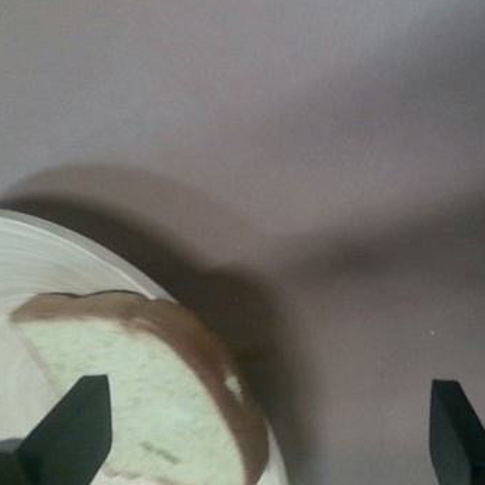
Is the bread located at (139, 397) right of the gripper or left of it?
Left.
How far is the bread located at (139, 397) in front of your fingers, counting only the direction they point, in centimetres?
About 9.0 cm.
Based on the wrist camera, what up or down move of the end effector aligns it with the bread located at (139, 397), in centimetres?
Down: 4.7 cm.
